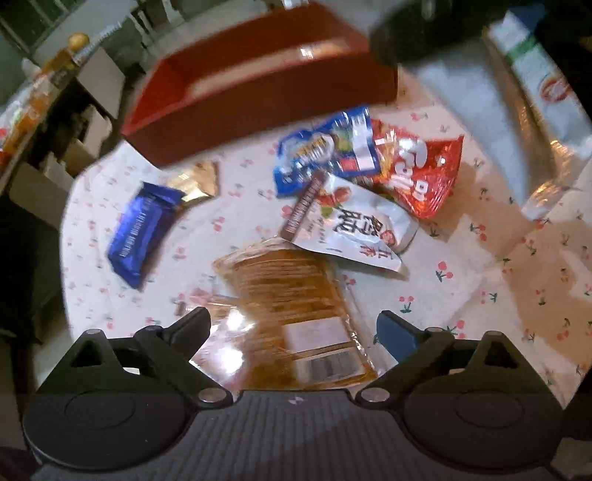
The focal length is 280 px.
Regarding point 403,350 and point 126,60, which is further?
point 126,60

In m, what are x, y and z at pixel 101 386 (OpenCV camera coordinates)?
(-0.049, 0.036, 0.052)

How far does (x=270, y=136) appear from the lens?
26.2 cm

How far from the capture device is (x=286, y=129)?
0.853ft

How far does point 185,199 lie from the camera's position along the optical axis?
0.25m

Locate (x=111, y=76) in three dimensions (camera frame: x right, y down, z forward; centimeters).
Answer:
(-88.5, -84.1, 92.6)

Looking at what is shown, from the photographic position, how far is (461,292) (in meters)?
0.16

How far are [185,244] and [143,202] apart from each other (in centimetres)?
7.6

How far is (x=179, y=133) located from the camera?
253 mm

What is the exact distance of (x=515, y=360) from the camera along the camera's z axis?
6.1 centimetres

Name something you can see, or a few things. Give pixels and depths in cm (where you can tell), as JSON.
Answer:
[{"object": "white snack pouch", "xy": [355, 232], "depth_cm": 17.9}, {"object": "gold sachet", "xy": [198, 181], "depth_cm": 25.3}, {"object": "red bag", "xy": [425, 174], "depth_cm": 18.1}, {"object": "brown cracker packet", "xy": [296, 295]}, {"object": "blue candy bag", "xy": [325, 148], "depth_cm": 21.2}, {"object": "blue wafer bar", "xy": [143, 232], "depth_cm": 24.2}]

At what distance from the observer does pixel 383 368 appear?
0.16 metres

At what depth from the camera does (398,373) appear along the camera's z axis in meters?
0.07

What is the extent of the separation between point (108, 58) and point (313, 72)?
1.50m

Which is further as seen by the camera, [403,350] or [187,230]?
[187,230]

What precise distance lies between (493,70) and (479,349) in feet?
0.27

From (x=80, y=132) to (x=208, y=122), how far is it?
2.611ft
